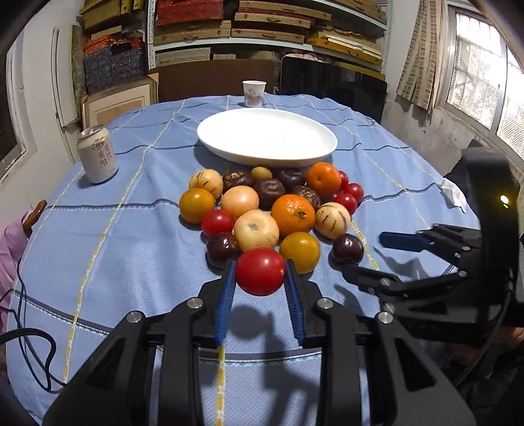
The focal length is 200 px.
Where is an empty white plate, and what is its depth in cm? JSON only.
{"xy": [267, 135], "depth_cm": 38.3}
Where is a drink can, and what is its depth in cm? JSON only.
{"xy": [97, 154], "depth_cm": 23.1}
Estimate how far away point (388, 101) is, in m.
1.35
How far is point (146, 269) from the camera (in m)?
0.17
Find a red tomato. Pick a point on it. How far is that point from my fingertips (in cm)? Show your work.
Where the fingertips would meet: pixel (258, 268), depth ≈ 13.1 cm
Red tomato: pixel (261, 276), depth ≈ 10.5 cm
Ahead = object depth − fingertip depth = 10.5 − 13.1 = -2.6 cm
Right of the fingertips ≈ 0.1 cm
Down from the fingertips ≈ -0.3 cm
Total distance = √(ahead² + right² + down²) = √((-2.6)² + 0.1² + (-0.3)²) = 2.6 cm
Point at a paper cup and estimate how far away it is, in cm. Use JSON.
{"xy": [253, 93], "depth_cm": 53.2}
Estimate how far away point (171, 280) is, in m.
0.16
